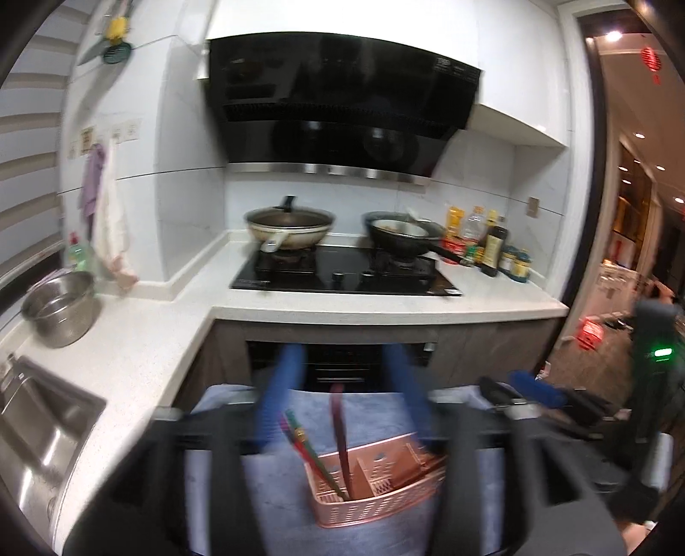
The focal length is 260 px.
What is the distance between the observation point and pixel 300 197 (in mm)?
1139

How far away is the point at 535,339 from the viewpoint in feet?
2.888

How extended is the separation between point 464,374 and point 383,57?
3.751 feet

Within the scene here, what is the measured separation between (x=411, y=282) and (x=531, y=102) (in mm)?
896

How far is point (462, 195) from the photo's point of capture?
1.201 m

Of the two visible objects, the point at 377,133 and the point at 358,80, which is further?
the point at 377,133

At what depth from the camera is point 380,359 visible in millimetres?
805

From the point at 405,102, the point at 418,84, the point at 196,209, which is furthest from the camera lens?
the point at 196,209

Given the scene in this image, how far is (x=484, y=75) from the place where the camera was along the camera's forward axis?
0.610m

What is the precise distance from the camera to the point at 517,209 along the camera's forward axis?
1149 mm

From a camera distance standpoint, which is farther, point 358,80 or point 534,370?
point 534,370

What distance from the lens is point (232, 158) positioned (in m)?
0.954

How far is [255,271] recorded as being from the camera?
860 millimetres

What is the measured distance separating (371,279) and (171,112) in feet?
2.693

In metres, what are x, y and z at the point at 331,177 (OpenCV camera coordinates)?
(-0.049, -0.449, 1.115)

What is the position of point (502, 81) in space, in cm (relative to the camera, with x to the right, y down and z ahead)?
(58.2, -71.3, 61.7)

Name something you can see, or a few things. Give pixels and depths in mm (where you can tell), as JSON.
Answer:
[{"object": "dark red chopstick", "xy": [341, 432]}, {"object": "steel pot", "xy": [60, 308]}, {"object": "pink perforated utensil basket", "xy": [377, 509]}, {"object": "sink", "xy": [39, 424]}, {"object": "white counter", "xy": [141, 342], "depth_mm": 466}]

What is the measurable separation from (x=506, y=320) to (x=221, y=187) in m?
1.266
